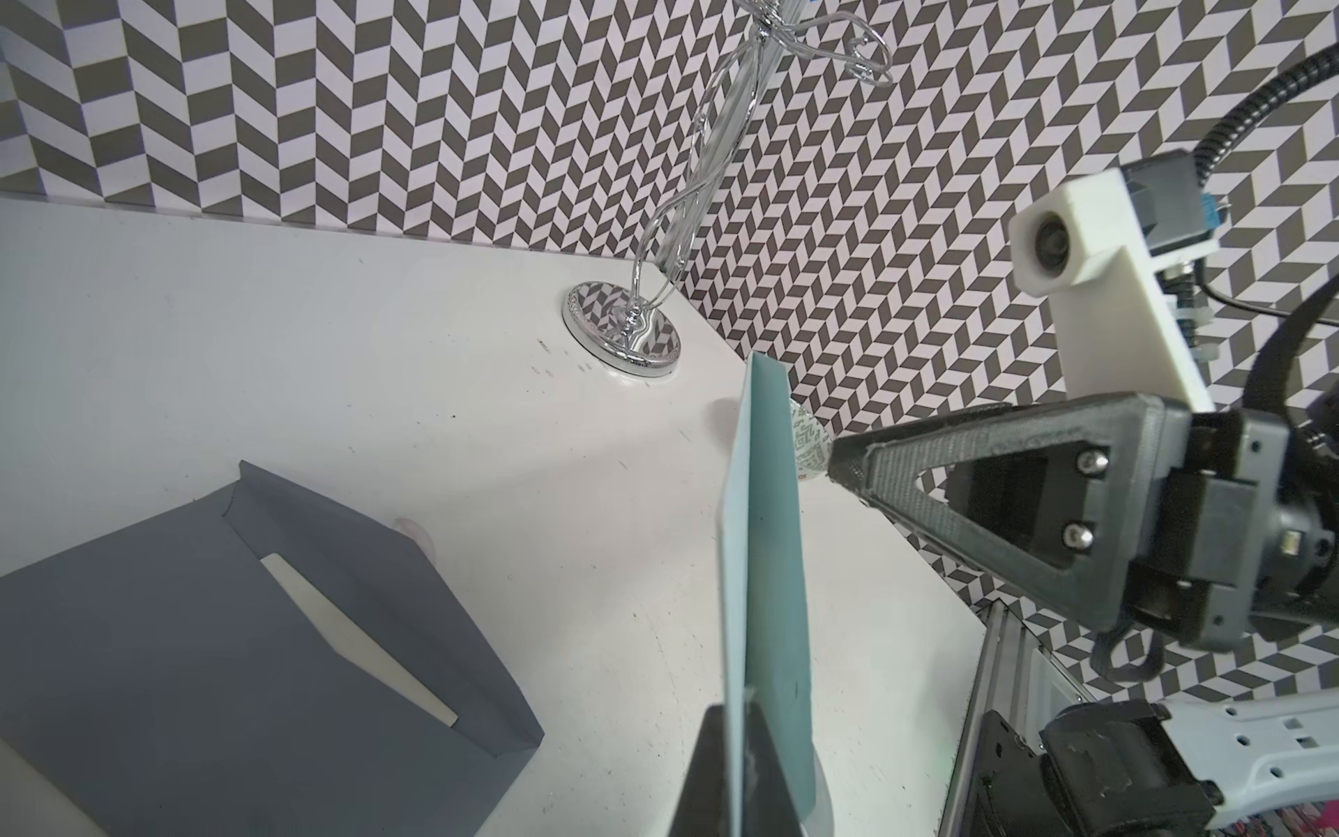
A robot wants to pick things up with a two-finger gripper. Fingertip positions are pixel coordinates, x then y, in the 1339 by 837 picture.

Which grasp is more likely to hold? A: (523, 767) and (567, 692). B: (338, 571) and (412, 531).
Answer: B

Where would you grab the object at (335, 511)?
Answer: [[384, 614], [448, 558]]

